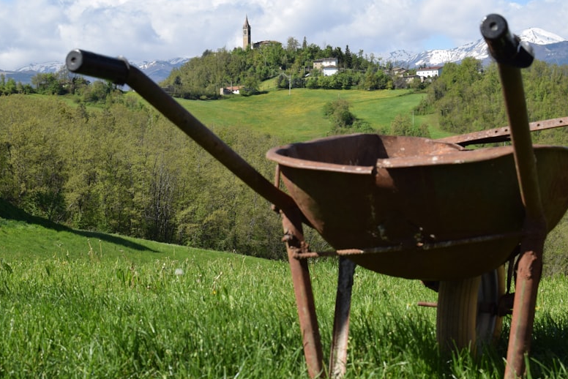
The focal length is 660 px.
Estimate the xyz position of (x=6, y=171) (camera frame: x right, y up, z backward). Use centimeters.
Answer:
(-2544, 164, -6157)

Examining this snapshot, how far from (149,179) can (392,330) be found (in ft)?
213

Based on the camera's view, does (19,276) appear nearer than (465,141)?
No

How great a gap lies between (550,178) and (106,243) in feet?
139

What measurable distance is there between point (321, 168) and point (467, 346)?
117cm

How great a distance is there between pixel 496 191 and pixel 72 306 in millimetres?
2446

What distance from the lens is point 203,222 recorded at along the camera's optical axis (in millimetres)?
65440

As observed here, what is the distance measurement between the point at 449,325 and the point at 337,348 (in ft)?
1.72

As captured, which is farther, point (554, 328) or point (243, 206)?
point (243, 206)

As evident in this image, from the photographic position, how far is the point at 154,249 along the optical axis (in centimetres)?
4513

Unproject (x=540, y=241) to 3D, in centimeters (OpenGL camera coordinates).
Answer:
(97, -19, -249)

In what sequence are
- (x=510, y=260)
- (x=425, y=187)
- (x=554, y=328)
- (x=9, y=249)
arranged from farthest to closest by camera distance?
(x=9, y=249) → (x=554, y=328) → (x=510, y=260) → (x=425, y=187)

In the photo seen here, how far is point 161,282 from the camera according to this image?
16.2 feet

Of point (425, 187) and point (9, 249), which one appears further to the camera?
point (9, 249)

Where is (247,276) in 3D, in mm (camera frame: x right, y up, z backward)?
(-305, -738, -5604)

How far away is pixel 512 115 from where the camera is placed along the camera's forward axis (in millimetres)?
2132

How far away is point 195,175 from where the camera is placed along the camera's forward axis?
231 feet

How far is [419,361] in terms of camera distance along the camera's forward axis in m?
2.84

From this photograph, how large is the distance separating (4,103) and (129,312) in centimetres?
8215

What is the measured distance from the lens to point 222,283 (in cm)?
490

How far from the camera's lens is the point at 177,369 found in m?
2.84

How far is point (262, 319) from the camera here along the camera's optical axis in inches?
133

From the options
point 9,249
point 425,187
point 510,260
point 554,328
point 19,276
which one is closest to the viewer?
point 425,187
